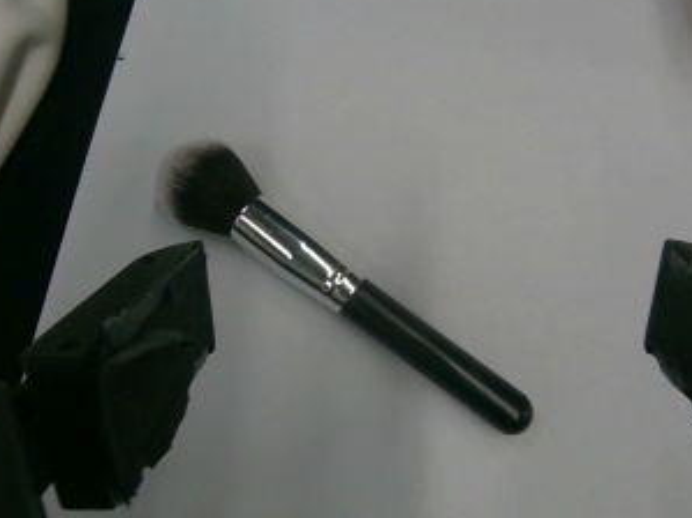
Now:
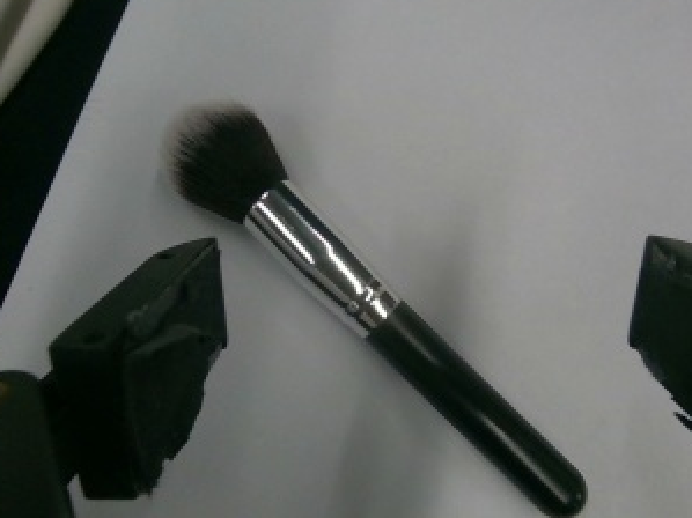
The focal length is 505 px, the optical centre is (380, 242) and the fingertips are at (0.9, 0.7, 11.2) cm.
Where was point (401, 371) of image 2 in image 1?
[373, 334]
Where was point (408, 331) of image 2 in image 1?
[375, 301]
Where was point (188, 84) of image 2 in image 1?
[171, 130]
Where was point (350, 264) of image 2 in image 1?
[320, 254]
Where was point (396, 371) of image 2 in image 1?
[369, 335]
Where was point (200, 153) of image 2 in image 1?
[190, 181]
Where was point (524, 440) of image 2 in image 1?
[481, 377]
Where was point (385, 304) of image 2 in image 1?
[351, 281]
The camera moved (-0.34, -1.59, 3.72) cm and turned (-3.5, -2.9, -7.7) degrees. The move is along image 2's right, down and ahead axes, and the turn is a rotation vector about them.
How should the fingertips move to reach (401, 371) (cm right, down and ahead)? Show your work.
Same point in image 1: (373, 334)
Lens distortion: small
Without the rotation = (373, 334) rotated by (3.5, 2.9, 7.7) degrees = (388, 302)
Disparity in y = 302 - 371 = -69 px
Pixels from centre = 302 - 242 = 60 px
Depth = (focal length * move down - pixels from centre * move ahead) / disparity = (505 * (-1.59) - 60 * 3.72) / (-69) = (-802.95 - 223.2) / (-69) = -1026.15 / (-69) = 14.9 cm
Right of the camera = (x - centre x) * depth / focal length = (401 - 380) * 14.9 / 505 = 0.6 cm
Down from the camera = (y - centre y) * depth / focal length = (371 - 242) * 14.9 / 505 = 3.8 cm
From the fingertips = (right, down, depth) - fingertips = (0.6, 3.8, 14.9) - (0.9, 0.7, 11.2) = (-0.3, 3.1, 3.7) cm
Would the fingertips close on that exact spot? no
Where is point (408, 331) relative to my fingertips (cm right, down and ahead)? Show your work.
Same point in image 1: (375, 301)
Lens distortion: small
Without the rotation = (375, 301) rotated by (3.5, 2.9, 7.7) degrees = (395, 271)
Disparity in y = 271 - 331 = -60 px
Pixels from centre = 271 - 242 = 29 px
Depth = (focal length * move down - pixels from centre * move ahead) / disparity = (505 * (-1.59) - 29 * 3.72) / (-60) = (-802.95 - 107.88) / (-60) = -910.83 / (-60) = 15.2 cm
Right of the camera = (x - centre x) * depth / focal length = (408 - 380) * 15.2 / 505 = 0.8 cm
Down from the camera = (y - centre y) * depth / focal length = (331 - 242) * 15.2 / 505 = 2.7 cm
From the fingertips = (right, down, depth) - fingertips = (0.8, 2.7, 15.2) - (0.9, 0.7, 11.2) = (-0.1, 2.0, 4.0) cm
Would the fingertips close on that exact spot? no
